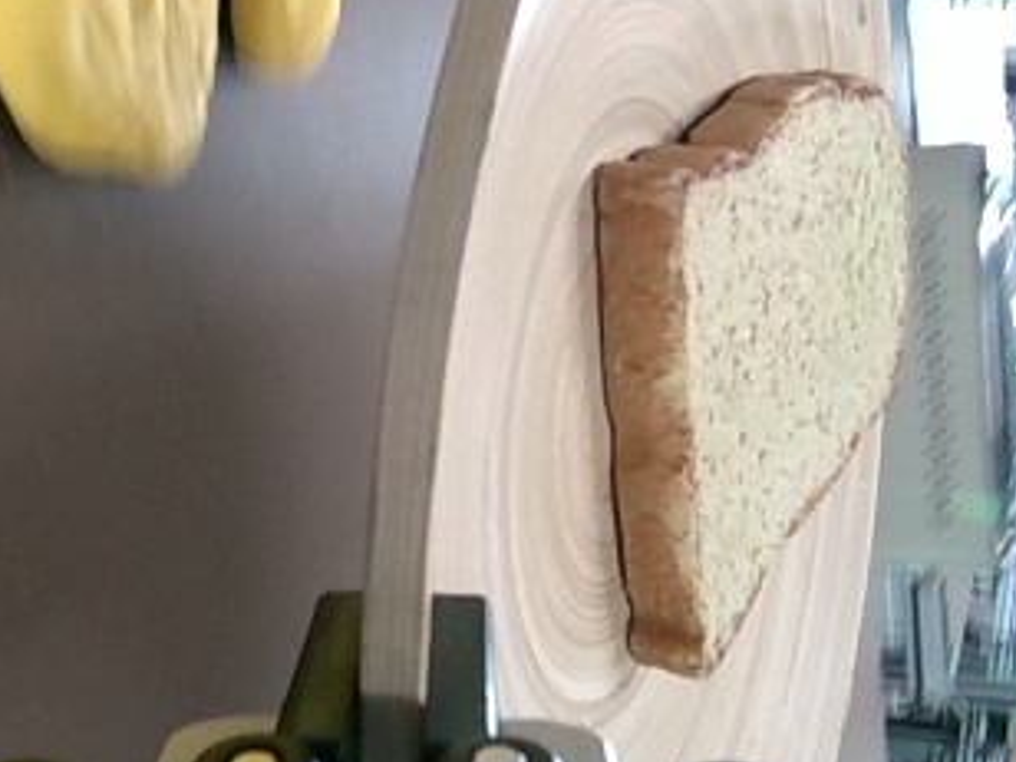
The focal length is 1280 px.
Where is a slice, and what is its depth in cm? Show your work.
Pixel: (753, 272)
Endpoints: (745, 86), (770, 564)
Size in the image = √((770 − 745)² + (564 − 86)²) = 479 px
Actual size ≈ 11.2 cm
Distance = focal length × actual size ÷ size in the image = 1280 × 11.2 ÷ 479 = 29.9 cm
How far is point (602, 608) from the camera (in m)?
0.265
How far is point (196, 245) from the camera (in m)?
0.352
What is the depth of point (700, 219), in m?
0.252
